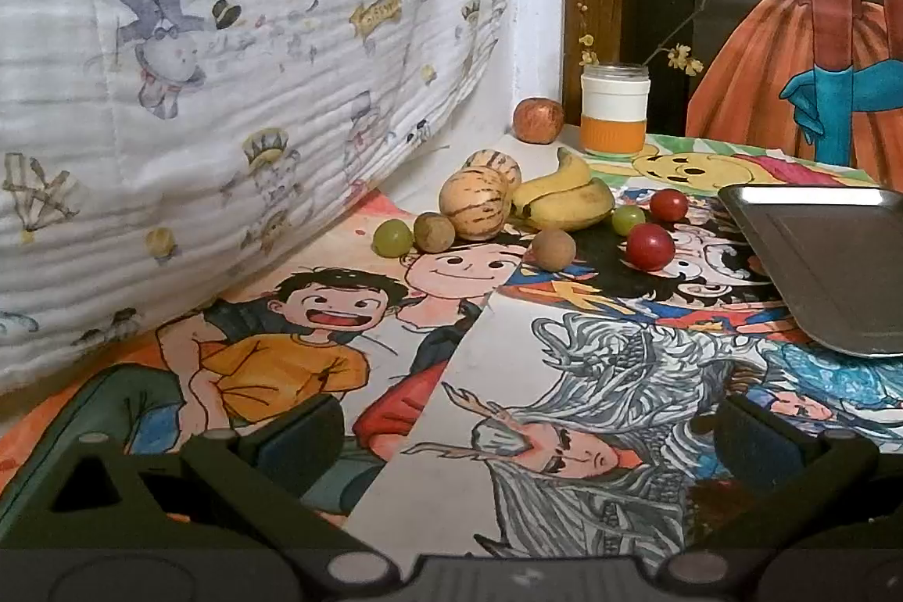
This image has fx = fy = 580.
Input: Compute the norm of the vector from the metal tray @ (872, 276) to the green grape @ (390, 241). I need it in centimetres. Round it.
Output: ~34 centimetres
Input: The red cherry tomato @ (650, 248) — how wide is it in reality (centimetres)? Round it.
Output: Probably around 3 centimetres.
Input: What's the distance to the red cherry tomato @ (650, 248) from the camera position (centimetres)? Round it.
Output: Roughly 37 centimetres from the viewpoint.
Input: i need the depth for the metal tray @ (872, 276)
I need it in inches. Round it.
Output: Around 15 inches.
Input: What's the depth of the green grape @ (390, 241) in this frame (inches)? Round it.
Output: The green grape @ (390, 241) sits about 15 inches away.
